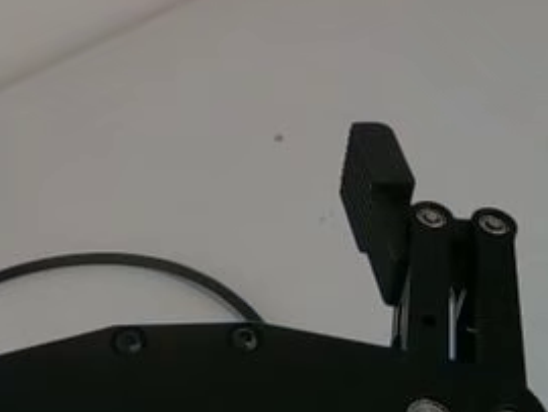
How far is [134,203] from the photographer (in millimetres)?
430

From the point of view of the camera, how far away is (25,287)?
1.285 feet

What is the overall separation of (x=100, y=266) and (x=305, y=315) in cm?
10.6

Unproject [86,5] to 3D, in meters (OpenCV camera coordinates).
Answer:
(-0.126, -0.135, 0.521)

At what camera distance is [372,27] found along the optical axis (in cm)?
53.5

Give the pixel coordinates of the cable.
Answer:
(98, 260)

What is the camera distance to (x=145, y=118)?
48.6 cm

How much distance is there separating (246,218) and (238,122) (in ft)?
0.268

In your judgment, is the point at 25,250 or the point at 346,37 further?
the point at 346,37

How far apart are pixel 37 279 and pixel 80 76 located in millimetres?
177

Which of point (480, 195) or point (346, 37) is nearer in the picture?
point (480, 195)

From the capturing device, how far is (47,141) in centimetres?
46.8

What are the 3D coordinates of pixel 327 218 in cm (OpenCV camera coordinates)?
(2.6, 0.5, 41.1)

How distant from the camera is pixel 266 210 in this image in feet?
1.380

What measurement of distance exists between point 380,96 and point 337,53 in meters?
0.056

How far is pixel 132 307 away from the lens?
14.89 inches

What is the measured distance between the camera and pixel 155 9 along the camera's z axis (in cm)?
56.2
